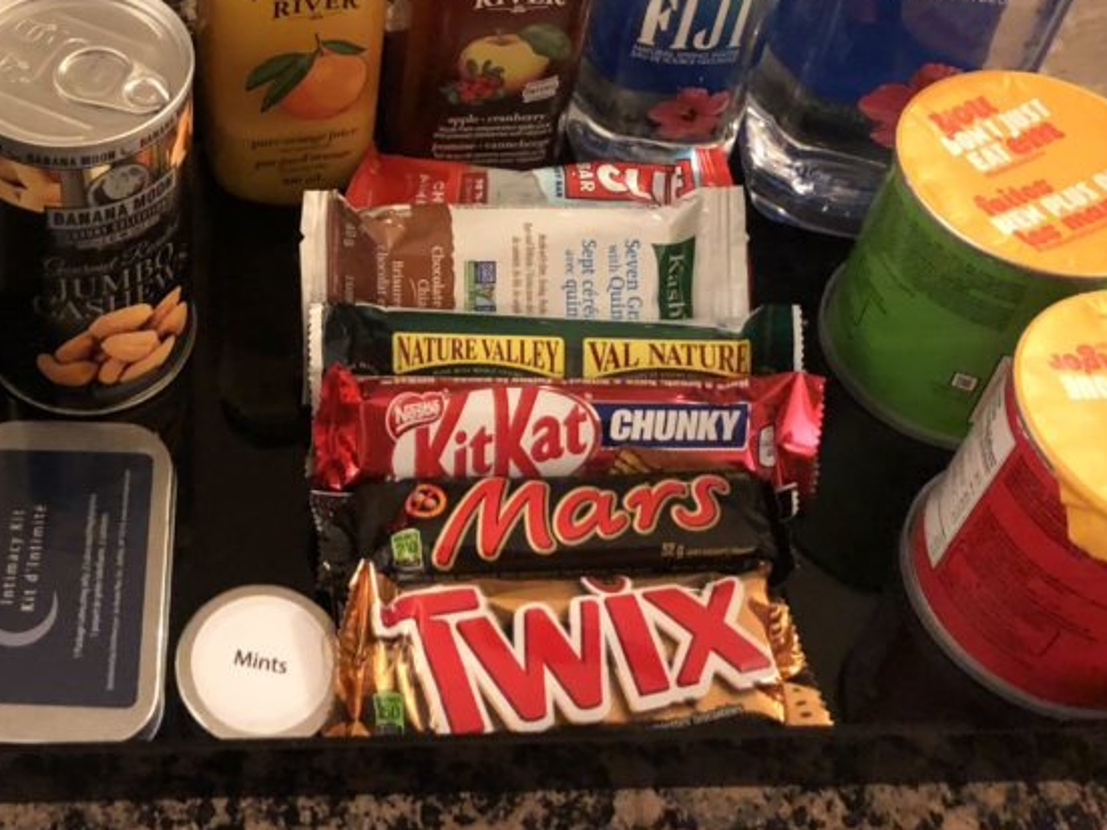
depth at the banana moon almond can at [79, 189] (m): 0.69
range point [682, 318] to the banana moon almond can at [79, 189] (m): 0.21
est. distance the red candy wrapper at [565, 429] to the brown chocolate wrapper at [567, 654] (m): 0.07
